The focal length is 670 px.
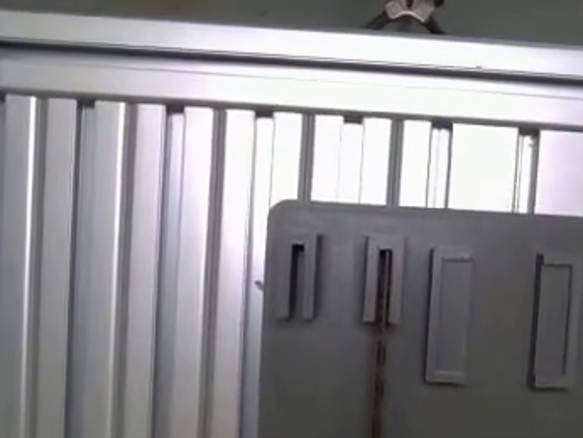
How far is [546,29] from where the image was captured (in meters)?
1.085

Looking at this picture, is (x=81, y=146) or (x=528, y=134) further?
(x=81, y=146)

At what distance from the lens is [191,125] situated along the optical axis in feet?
1.017

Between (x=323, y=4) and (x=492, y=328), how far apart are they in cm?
93.5

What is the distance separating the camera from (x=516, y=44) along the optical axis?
0.298m

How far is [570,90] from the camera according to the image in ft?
0.969

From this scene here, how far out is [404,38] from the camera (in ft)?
0.993

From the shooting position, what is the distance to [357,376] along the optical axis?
288 millimetres

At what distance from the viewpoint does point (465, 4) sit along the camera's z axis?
110.2 cm

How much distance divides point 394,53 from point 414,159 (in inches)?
1.88

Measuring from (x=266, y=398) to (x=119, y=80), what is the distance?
155 millimetres

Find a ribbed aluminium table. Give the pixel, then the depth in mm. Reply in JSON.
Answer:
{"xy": [87, 306], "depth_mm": 310}

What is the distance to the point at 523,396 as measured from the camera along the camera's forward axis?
0.280 metres

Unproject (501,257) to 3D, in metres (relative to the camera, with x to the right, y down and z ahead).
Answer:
(0.091, 0.017, 0.284)

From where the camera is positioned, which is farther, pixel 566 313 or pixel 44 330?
pixel 44 330

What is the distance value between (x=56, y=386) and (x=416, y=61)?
0.218 m

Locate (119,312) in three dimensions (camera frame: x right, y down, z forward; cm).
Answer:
(-7.7, 4.2, 30.9)

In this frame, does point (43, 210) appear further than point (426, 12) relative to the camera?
No
